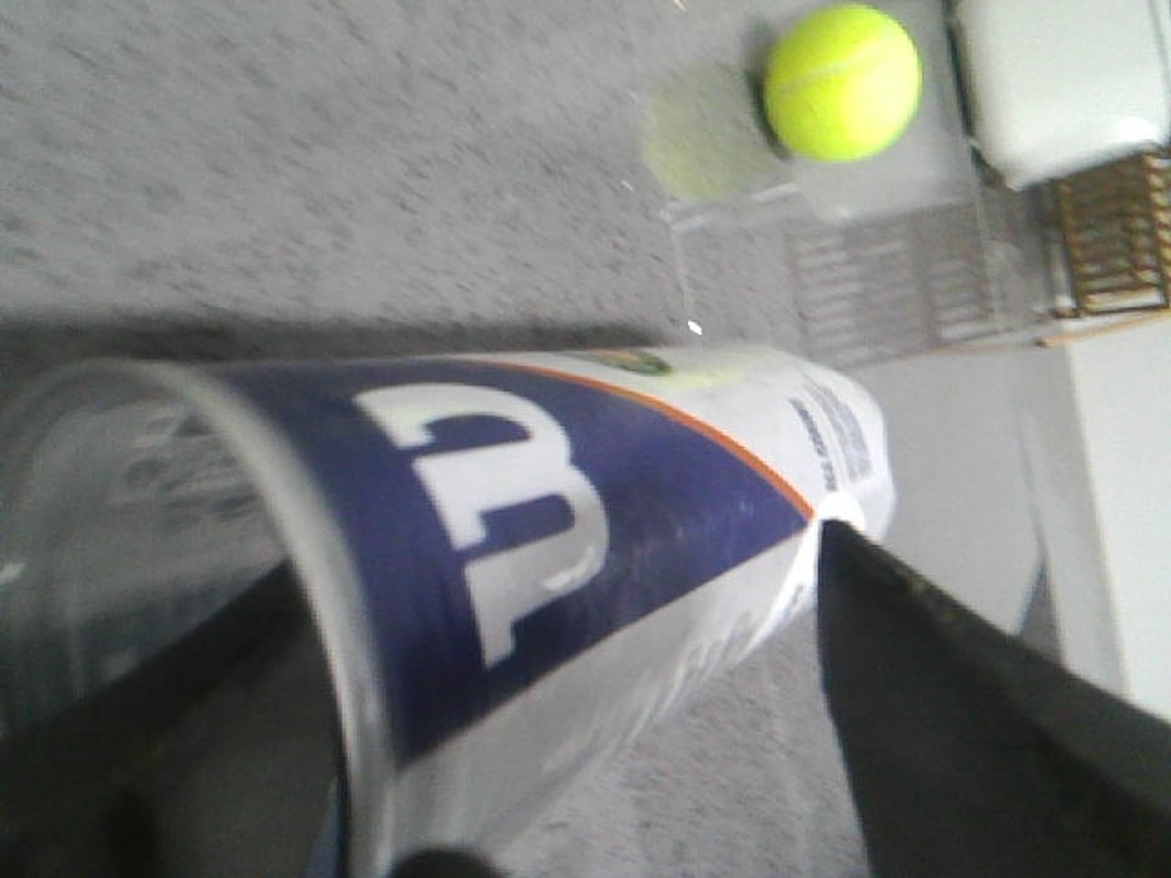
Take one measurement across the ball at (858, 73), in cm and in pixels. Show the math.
Actual span ≈ 6.5 cm
Endpoints: (774, 130), (909, 40)
Apparent span = √((909 − 774)² + (130 − 40)²) = 162 px
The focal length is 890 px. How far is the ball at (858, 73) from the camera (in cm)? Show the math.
Distance = focal length × actual span / apparent span = 890 × 6.5 / 162 = 35.7 cm
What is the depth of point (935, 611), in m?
0.089
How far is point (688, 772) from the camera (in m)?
0.268
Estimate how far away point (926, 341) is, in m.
0.570
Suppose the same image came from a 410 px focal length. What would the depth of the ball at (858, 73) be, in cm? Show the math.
Distance = focal length × actual span / apparent span = 410 × 6.5 / 162 = 16.5 cm
